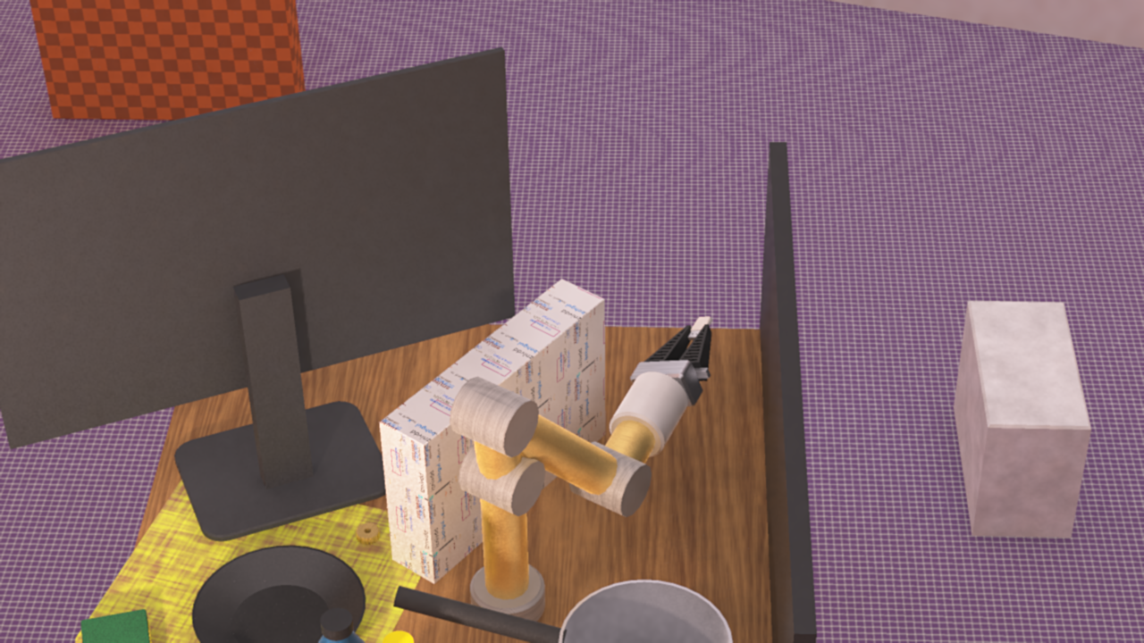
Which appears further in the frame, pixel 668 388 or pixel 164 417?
pixel 164 417

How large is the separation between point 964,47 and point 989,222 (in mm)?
647

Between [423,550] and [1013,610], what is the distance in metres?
1.419

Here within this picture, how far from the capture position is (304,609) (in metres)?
2.250

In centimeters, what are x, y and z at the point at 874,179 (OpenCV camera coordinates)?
(60.8, -28.5, 428.9)

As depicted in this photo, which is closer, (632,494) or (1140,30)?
(632,494)

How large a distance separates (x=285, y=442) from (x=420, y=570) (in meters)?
0.215

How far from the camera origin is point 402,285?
7.615 feet

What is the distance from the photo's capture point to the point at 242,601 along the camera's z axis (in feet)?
7.415

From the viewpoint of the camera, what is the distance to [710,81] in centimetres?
457.9

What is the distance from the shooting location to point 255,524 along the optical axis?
2342 millimetres

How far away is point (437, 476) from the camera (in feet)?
7.217

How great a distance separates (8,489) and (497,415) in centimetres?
181.8

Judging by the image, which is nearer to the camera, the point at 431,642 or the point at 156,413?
the point at 431,642

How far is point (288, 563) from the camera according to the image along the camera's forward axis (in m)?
2.288

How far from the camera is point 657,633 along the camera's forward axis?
2192 millimetres

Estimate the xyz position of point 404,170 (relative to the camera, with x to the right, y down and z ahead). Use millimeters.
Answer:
(-175, -158, 2230)

